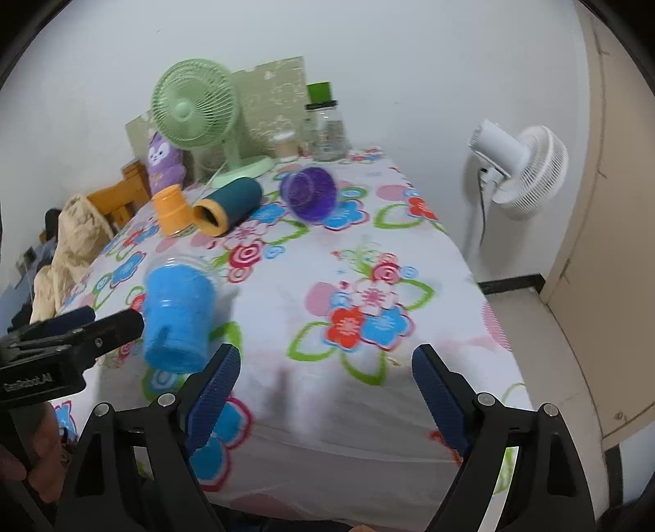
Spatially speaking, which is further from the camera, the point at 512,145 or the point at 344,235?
the point at 512,145

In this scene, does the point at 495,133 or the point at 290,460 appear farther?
the point at 495,133

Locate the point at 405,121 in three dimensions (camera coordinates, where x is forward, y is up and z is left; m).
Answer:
(0.575, 0.441, -0.222)

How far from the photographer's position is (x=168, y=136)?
16.62 inches

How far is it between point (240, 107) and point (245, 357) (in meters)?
0.662

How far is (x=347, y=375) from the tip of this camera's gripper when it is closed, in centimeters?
4.9

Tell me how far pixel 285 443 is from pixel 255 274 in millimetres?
176

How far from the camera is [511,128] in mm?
534

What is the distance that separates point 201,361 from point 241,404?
44 millimetres

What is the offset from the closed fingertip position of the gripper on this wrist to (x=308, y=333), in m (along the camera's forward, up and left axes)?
(0.068, -0.006, 0.015)

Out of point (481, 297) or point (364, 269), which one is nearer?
point (481, 297)

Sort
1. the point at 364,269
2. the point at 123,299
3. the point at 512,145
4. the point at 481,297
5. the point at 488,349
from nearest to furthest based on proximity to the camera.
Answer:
the point at 488,349 < the point at 481,297 < the point at 364,269 < the point at 123,299 < the point at 512,145

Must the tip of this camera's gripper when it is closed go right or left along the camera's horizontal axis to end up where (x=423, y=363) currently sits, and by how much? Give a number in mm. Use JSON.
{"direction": "right", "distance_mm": 41}

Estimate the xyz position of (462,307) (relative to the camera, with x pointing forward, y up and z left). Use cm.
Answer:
(18.8, -2.3, -11.5)

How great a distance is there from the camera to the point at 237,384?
0.171 m

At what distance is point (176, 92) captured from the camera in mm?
338

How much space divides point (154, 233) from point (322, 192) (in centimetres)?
36.3

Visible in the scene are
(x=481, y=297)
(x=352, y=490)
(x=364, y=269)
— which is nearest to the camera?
(x=352, y=490)

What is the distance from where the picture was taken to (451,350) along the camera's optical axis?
0.163 m

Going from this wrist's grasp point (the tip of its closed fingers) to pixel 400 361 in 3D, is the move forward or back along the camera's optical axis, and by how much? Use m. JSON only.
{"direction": "forward", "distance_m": 0.037}

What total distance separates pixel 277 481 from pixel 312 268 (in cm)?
19.4

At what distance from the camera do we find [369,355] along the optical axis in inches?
6.86

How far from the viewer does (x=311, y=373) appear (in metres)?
0.171

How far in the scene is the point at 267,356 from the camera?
0.187 metres

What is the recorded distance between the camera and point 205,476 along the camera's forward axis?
0.116 meters

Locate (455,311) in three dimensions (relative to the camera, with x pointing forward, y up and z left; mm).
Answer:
(187, -26, -107)

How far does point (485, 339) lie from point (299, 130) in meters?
0.659
